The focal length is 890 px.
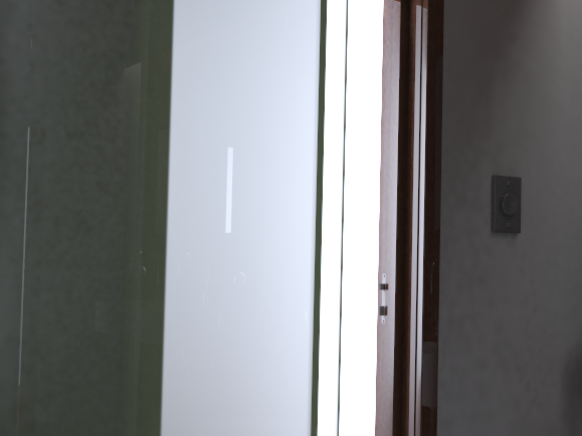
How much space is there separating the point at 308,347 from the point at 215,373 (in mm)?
153

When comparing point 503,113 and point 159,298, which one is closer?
point 159,298

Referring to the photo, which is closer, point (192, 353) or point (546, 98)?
point (192, 353)

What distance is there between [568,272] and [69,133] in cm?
198

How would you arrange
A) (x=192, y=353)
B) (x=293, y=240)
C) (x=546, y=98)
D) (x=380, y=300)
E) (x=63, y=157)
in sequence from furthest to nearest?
(x=546, y=98), (x=380, y=300), (x=293, y=240), (x=192, y=353), (x=63, y=157)

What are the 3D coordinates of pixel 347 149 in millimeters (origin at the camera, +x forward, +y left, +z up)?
(4241, -268, 328)

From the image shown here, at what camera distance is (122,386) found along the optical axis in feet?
3.73

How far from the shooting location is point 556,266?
268 cm

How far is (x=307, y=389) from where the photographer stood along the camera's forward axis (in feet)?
4.23

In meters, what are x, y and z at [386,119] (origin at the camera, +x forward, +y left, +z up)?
(2.51, -0.27, 0.28)

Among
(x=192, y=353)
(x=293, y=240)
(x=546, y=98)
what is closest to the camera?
(x=192, y=353)

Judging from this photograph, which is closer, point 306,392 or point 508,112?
point 306,392

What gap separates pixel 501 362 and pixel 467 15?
0.99m

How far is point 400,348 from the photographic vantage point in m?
2.45

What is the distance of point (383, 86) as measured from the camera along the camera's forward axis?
100.0 inches

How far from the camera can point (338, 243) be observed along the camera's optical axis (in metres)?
1.33

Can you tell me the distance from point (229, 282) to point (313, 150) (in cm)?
24

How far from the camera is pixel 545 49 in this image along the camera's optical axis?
8.78 ft

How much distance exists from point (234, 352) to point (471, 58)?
1.55 m

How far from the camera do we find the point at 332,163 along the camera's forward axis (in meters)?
1.32

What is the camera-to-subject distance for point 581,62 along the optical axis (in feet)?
9.07

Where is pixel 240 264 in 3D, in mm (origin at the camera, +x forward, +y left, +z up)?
(1234, 70, -65)

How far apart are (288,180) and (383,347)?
4.23 feet
